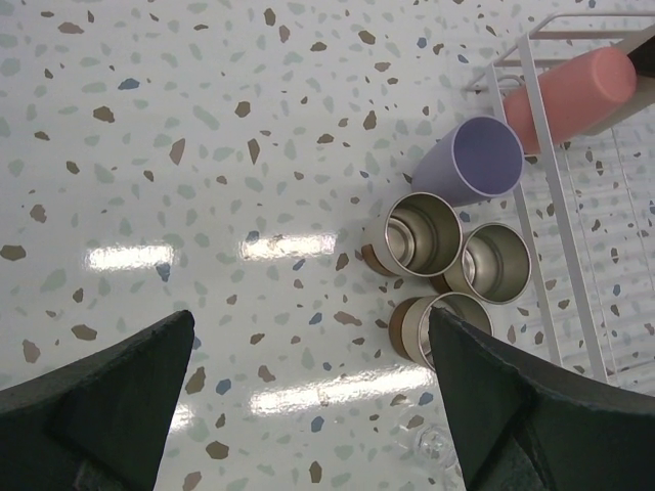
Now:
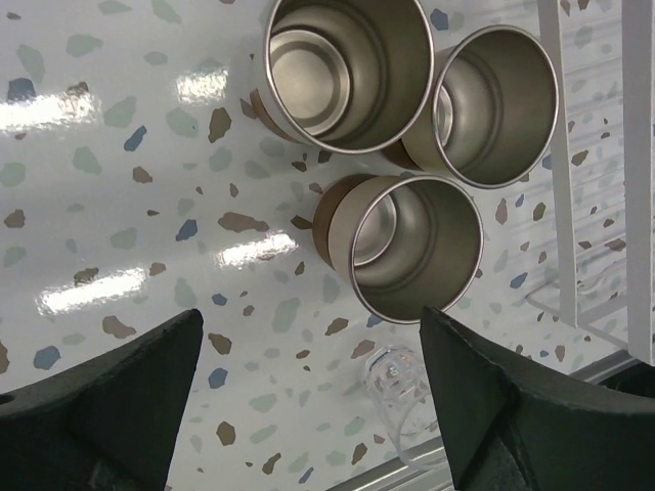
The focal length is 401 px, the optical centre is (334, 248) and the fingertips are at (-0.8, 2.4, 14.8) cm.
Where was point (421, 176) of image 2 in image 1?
[456, 292]
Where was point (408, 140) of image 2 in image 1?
[449, 276]
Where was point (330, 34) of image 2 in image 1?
[406, 221]
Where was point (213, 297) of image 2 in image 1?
[323, 364]
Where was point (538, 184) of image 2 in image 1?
[535, 319]
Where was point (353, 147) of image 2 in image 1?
[421, 273]
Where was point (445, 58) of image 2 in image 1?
[468, 235]
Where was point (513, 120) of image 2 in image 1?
[508, 271]
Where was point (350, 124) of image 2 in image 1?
[416, 265]
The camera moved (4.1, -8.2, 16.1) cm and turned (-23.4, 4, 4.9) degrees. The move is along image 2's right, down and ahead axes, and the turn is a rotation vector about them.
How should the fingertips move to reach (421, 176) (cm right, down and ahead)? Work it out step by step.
Match in image 1: (456, 292)
Lens distortion: small
Corrected for the turn = (456, 292) rotated by (23.4, -4, -4.9) degrees = (427, 115)
Parallax in y = 115 - 176 = -61 px
Pixels from centre = 115 - 248 = -133 px
Depth = (focal length * move down - pixels from centre * move ahead) / parallax = (401 * (-8.2) - (-133) * 16.1) / (-61) = (-3288.2 - (-2141.3)) / (-61) = -1146.9 / (-61) = 18.8 cm
Right of the camera = (x - centre x) * depth / focal length = (421 - 334) * 18.8 / 401 = 4.1 cm
Down from the camera = (y - centre y) * depth / focal length = (176 - 248) * 18.8 / 401 = -3.4 cm
Offset = (right, down, depth) - fingertips = (4.1, -3.4, 18.8) - (-0.8, 2.4, 14.8) = (4.9, -5.8, 4.0) cm
Between the fingers? no
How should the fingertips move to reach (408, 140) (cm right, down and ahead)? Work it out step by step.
Match in image 1: (449, 276)
Lens distortion: small
Corrected for the turn = (449, 276) rotated by (23.4, -4, -4.9) degrees = (420, 98)
Parallax in y = 98 - 140 = -42 px
Pixels from centre = 98 - 248 = -150 px
Depth = (focal length * move down - pixels from centre * move ahead) / parallax = (401 * (-8.2) - (-150) * 16.1) / (-42) = (-3288.2 - (-2415)) / (-42) = -873.2 / (-42) = 20.8 cm
Right of the camera = (x - centre x) * depth / focal length = (408 - 334) * 20.8 / 401 = 3.8 cm
Down from the camera = (y - centre y) * depth / focal length = (140 - 248) * 20.8 / 401 = -5.6 cm
Offset = (right, down, depth) - fingertips = (3.8, -5.6, 20.8) - (-0.8, 2.4, 14.8) = (4.6, -8.0, 6.0) cm
Between the fingers? no
